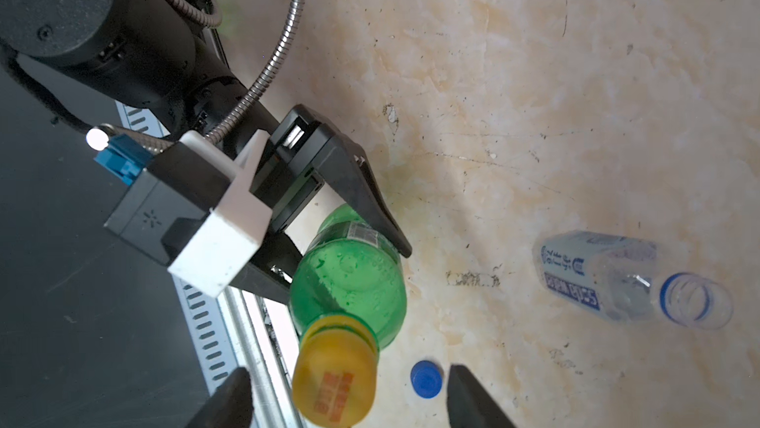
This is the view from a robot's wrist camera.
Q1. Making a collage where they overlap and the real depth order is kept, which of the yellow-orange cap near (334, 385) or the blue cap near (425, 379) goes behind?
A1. the blue cap

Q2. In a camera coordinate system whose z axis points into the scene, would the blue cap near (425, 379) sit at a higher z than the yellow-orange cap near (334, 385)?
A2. yes

